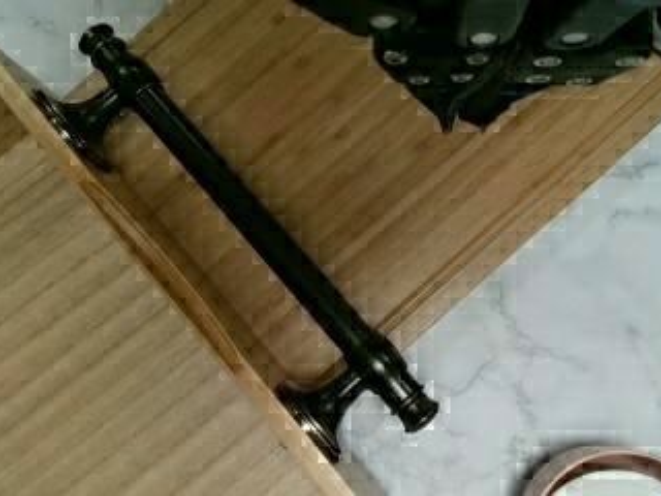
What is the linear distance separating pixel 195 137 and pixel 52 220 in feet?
0.433

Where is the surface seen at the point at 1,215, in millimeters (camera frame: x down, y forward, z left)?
(-22, 446, 229)

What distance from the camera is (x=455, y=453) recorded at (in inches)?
16.70

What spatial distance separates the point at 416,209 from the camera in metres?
0.432

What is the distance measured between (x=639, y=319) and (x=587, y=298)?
0.036 m

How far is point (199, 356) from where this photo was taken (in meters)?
0.425

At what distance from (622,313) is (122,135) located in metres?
0.366

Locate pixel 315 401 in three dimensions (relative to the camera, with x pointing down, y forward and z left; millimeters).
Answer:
(83, 343, 8)

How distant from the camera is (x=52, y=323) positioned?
43.4 cm

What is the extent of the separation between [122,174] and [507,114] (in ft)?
0.885

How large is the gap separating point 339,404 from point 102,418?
175mm

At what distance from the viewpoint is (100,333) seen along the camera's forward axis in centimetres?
43.2

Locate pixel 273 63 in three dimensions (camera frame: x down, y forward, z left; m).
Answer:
(-0.133, 0.456, 0.041)

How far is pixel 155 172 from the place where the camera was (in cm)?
44.7

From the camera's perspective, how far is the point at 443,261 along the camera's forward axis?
426 mm

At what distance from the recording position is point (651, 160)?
1.449 feet

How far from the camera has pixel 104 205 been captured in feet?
1.191

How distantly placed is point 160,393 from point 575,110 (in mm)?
339
